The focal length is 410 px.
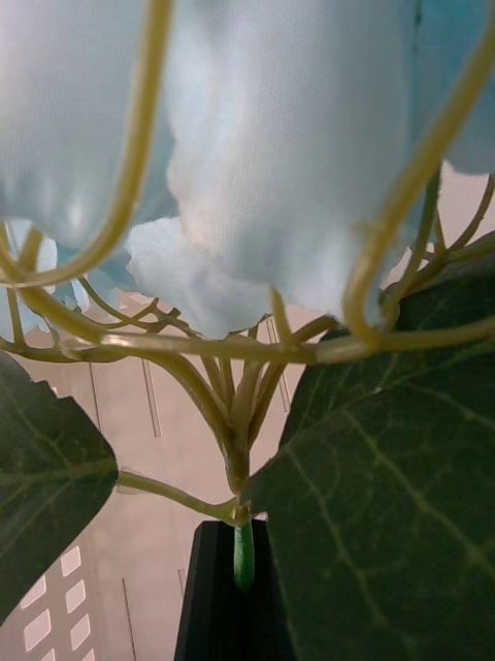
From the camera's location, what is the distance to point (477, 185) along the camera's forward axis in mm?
324

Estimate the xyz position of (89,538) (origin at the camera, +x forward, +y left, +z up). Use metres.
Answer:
(0.332, 0.129, -0.172)

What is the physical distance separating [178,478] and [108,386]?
97mm

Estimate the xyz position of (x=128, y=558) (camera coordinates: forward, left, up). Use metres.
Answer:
(0.327, 0.095, -0.186)

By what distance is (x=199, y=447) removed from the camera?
326 mm

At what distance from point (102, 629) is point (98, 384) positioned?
0.642ft

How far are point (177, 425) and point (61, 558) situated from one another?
5.11 inches

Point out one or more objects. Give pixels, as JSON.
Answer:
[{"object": "blue flower", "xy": [279, 155]}]

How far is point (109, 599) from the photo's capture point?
1.066 ft

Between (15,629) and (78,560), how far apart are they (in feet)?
0.217

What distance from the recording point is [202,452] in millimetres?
325

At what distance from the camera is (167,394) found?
335mm

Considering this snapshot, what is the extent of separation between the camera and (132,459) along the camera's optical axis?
1.100 ft

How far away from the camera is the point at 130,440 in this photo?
0.337 m

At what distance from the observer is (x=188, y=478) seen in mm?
326
